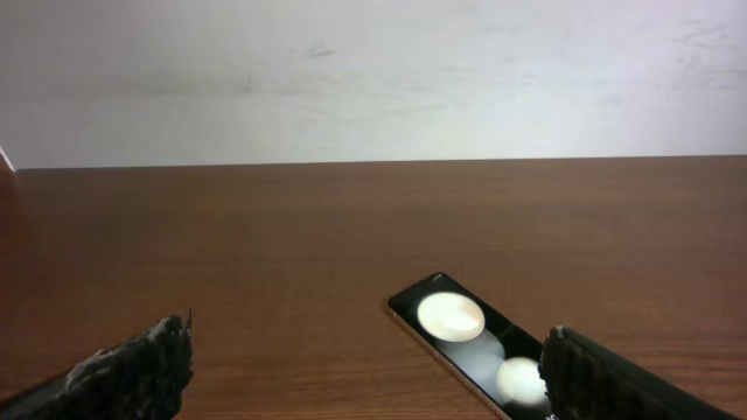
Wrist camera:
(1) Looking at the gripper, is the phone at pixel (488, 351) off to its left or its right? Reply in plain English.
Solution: To grasp the phone at pixel (488, 351), the jaws have to slide right.
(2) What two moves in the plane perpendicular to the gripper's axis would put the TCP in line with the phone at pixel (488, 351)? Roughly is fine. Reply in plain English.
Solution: The sideways and vertical offset from the gripper's axis to the phone at pixel (488, 351) is 4 in right and 6 in down.
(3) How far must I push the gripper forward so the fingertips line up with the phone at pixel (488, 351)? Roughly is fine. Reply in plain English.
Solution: The phone at pixel (488, 351) lies ahead of the gripper tips, along the gripper axis, by 6 in.
